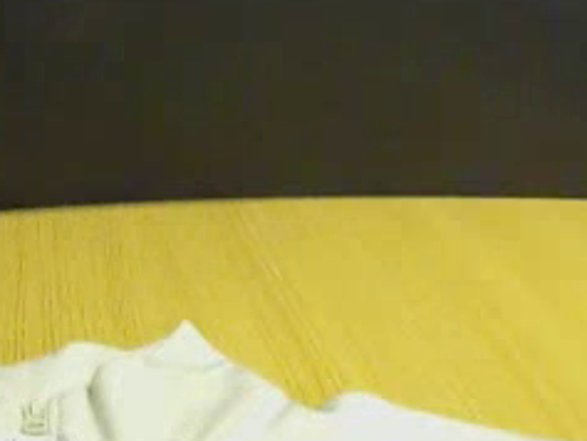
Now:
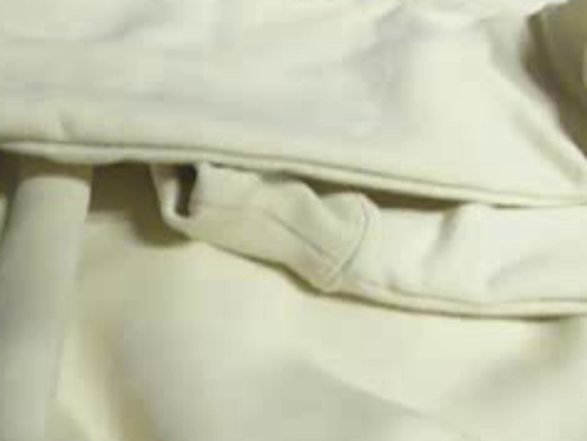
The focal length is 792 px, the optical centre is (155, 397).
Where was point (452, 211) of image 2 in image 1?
out of view
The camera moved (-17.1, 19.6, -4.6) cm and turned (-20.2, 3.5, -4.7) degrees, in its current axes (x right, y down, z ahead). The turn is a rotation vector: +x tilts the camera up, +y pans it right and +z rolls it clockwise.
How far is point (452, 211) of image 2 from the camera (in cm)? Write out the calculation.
In image 1: out of view, so can't triangulate
Depth by eye ≈ 22.1 cm
